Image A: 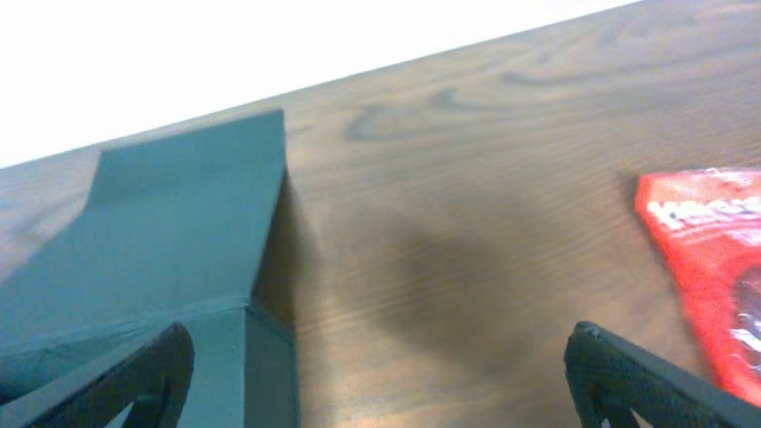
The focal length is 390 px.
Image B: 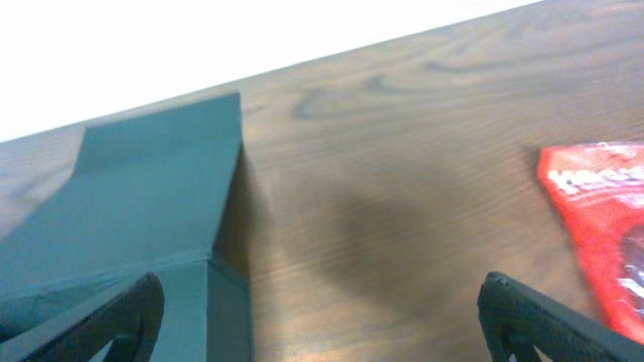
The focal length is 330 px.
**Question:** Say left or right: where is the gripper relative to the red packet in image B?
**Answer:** left

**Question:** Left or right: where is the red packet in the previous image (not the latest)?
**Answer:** right

